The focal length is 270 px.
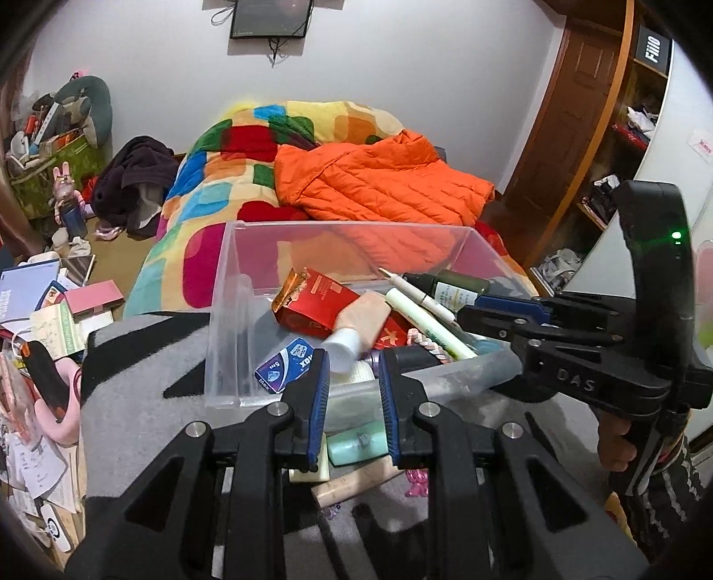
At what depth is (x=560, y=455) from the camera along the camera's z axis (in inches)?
6.59

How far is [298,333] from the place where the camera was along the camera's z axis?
23.1 cm

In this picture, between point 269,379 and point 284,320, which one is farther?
point 284,320

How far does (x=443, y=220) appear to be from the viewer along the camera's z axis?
49.4cm

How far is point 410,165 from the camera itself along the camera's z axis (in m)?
0.616

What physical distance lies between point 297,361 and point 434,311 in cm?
13.8

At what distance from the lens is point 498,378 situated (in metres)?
0.202

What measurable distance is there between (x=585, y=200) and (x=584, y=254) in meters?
0.376

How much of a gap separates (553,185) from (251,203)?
2170 millimetres

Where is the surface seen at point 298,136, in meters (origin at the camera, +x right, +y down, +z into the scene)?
(-0.167, -0.436, 0.690)

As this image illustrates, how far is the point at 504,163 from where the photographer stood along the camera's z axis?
79.61 inches

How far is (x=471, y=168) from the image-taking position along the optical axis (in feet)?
6.553

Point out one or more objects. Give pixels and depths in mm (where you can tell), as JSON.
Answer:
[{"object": "colourful quilt", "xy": [214, 188], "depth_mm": 528}, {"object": "blue packet", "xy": [288, 364], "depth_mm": 196}, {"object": "clear plastic bin", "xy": [223, 312]}, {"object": "orange puffer jacket", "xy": [379, 179], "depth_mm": 526}, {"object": "white cap", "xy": [343, 351]}]

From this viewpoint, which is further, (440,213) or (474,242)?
(440,213)

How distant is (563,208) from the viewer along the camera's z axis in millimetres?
1080

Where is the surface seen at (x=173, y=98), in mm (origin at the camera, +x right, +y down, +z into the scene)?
(-1025, -1057, 986)

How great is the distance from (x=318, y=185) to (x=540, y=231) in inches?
80.98

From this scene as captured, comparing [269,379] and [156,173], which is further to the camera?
[156,173]
